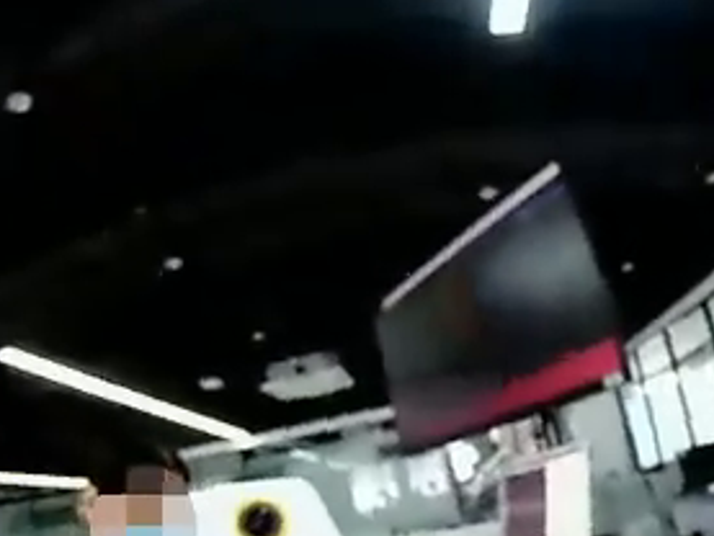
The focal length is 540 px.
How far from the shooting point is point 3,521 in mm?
4144

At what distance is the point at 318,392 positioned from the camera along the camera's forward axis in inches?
212.75

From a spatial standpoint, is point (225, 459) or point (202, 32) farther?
point (225, 459)

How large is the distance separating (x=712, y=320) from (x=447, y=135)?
11.241 feet

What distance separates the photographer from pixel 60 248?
112.89 inches

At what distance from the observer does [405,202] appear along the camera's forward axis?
310.0 cm

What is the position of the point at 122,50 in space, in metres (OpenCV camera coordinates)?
(-0.927, -0.923, 1.930)

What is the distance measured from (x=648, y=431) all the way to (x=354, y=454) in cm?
312.1

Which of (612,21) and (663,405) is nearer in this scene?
(612,21)

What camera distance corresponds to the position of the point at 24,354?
3.666 meters

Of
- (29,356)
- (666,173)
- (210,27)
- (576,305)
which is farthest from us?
(29,356)

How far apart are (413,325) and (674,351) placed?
4.954m

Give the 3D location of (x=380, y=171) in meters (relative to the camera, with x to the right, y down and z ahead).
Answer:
(0.112, -0.514, 2.856)

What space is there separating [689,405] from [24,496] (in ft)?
22.325

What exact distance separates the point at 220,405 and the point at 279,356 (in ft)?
3.757

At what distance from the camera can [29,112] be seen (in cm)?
204.0

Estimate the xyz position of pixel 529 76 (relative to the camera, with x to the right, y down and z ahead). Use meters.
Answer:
(0.753, -0.934, 2.359)

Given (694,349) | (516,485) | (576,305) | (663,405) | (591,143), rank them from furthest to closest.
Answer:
(663,405) > (694,349) > (591,143) > (516,485) > (576,305)

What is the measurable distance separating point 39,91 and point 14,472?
162.69 inches

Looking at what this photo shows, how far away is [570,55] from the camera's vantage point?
7.351 ft

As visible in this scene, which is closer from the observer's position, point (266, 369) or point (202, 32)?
point (202, 32)

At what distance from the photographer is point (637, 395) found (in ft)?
16.975

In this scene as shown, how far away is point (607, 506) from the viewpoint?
12.547ft
